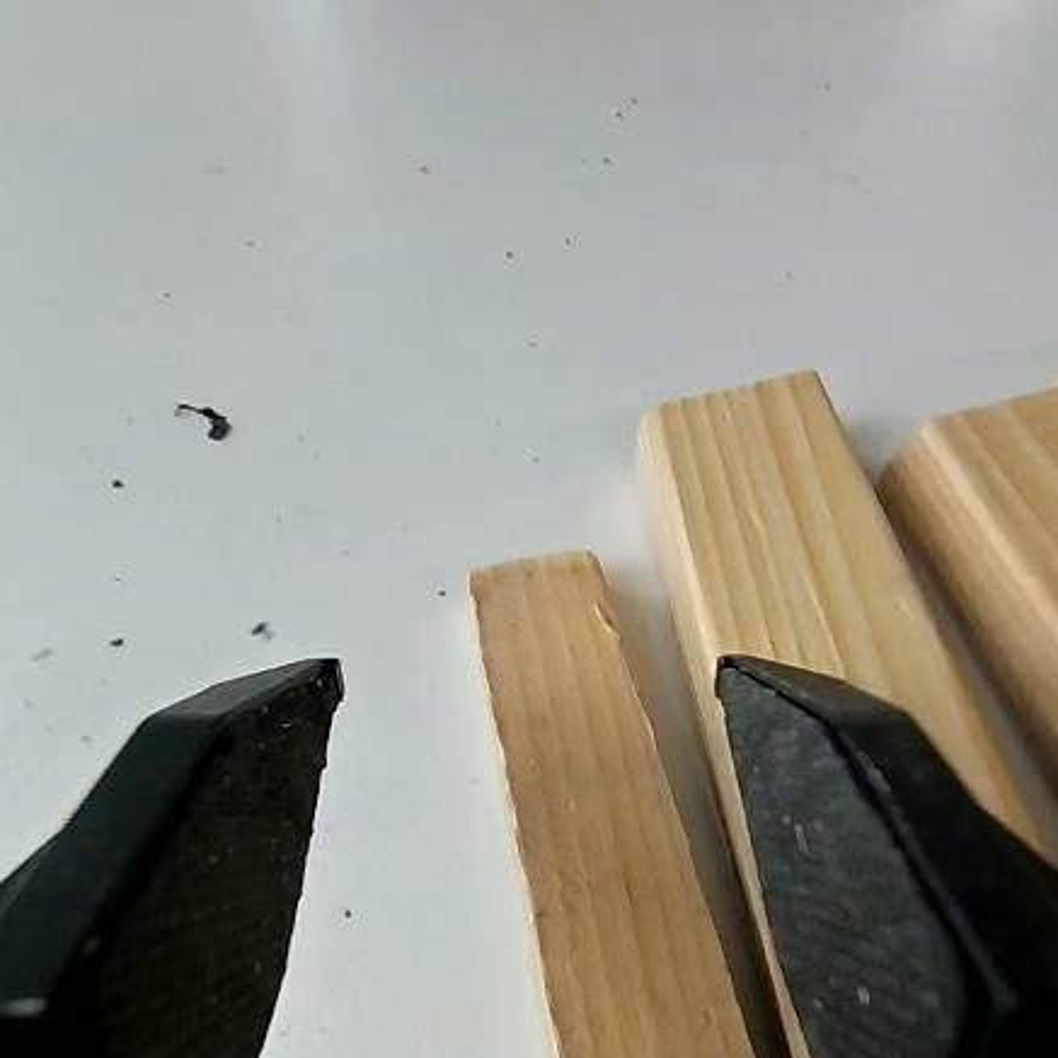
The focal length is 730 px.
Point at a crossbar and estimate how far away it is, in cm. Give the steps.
Location: (606, 821)
Edges: (526, 893), (692, 849)
Apparent span = sqrt((692 - 526)^2 + (893 - 849)^2) = 172 px
True span: about 2.5 cm
Depth = focal length * true span / apparent span = 730 * 2.5 / 172 = 10.6 cm
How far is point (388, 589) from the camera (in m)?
0.136
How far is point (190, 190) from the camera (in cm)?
20.9
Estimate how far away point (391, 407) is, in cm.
16.3
